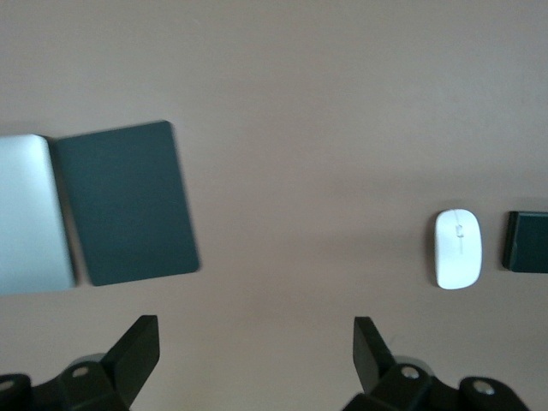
- If a robot misplaced the white mouse onto the silver laptop's location, which direction in the image fixes it, left or right?
(A) left (B) right
- B
- Suppose I flip the picture like a mirror. Where does the white mouse land relative to the silver laptop: left or right?
(A) right (B) left
- B
